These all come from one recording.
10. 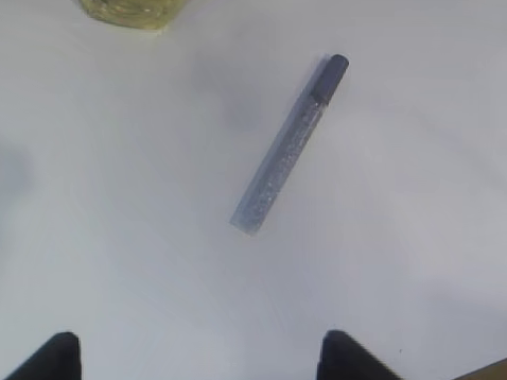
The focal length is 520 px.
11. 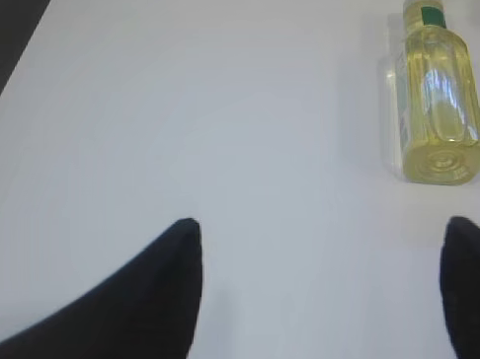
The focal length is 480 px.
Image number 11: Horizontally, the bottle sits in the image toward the right.
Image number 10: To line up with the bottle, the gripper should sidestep left.
